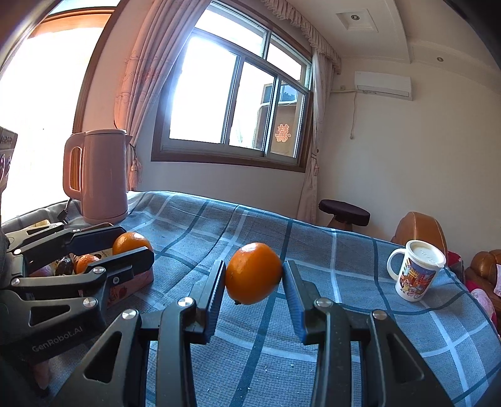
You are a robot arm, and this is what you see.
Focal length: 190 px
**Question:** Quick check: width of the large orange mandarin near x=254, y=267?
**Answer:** 39 millimetres

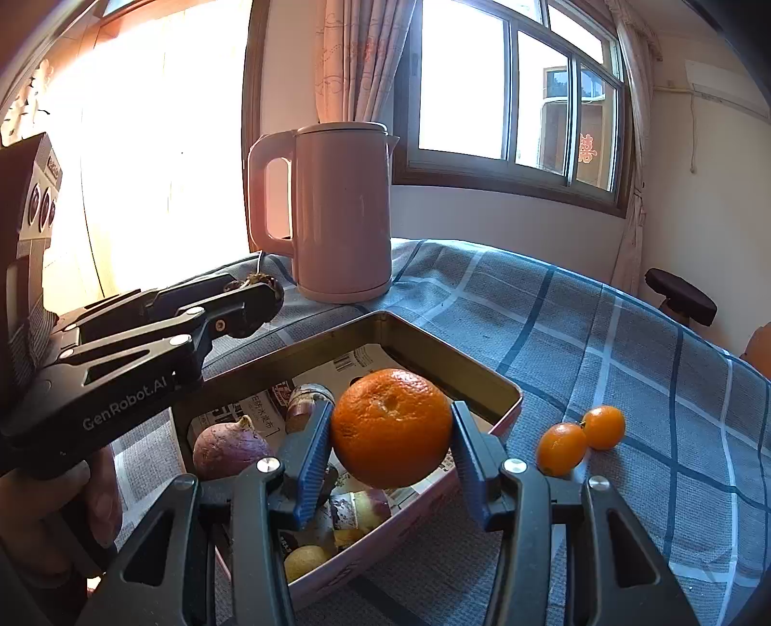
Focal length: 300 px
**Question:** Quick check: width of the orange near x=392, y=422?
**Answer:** 43 millimetres

